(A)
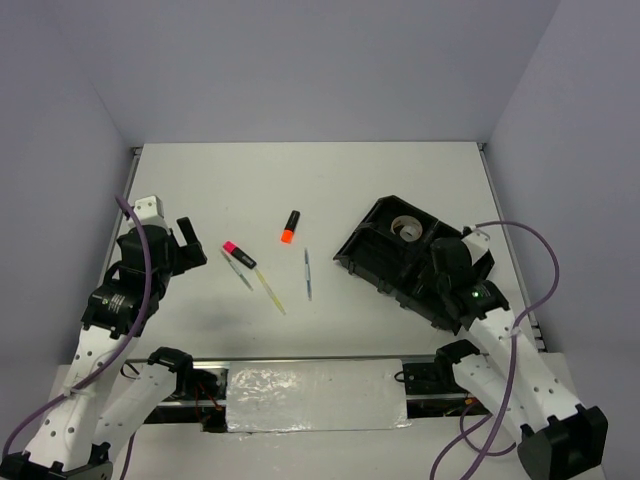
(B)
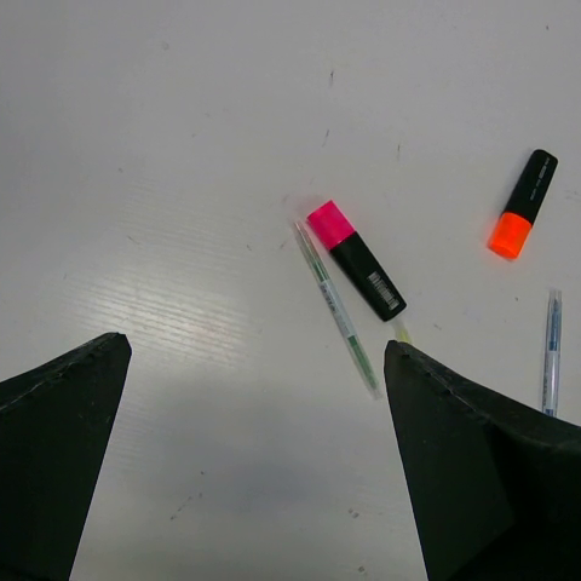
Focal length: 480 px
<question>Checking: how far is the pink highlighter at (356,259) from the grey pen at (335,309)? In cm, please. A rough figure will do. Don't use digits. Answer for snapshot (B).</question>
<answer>Four centimetres.</answer>
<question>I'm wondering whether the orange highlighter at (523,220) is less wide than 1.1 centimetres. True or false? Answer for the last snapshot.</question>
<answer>False.</answer>
